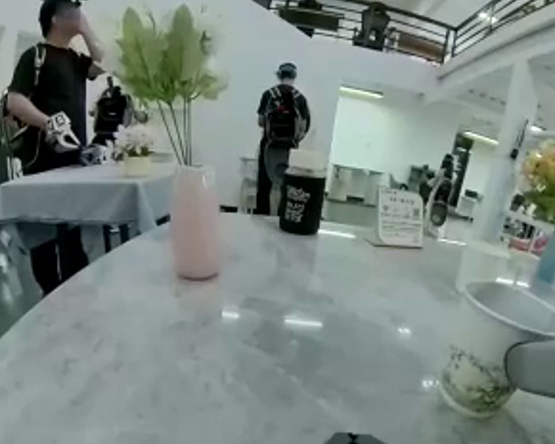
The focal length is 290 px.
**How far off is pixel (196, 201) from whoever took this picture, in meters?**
Close to 0.330 m.

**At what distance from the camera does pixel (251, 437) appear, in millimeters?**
Roughly 143 mm.

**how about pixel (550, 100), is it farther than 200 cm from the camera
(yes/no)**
yes

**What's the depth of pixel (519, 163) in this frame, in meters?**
2.397 m or so.

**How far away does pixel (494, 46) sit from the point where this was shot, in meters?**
The depth is 2.759 m.

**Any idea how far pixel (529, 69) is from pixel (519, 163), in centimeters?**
Around 105.0 cm.

